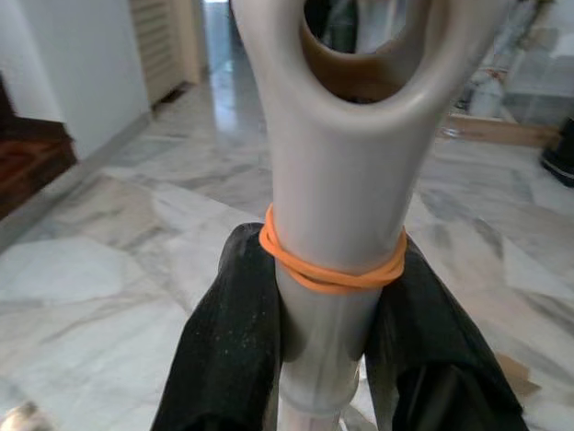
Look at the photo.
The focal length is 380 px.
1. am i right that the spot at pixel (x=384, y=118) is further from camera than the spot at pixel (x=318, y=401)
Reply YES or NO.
NO.
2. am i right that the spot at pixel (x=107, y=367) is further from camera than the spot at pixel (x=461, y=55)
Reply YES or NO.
YES.
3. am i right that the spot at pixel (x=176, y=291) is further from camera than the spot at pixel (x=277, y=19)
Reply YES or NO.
YES.
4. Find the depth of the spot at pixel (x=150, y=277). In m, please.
1.132 metres.
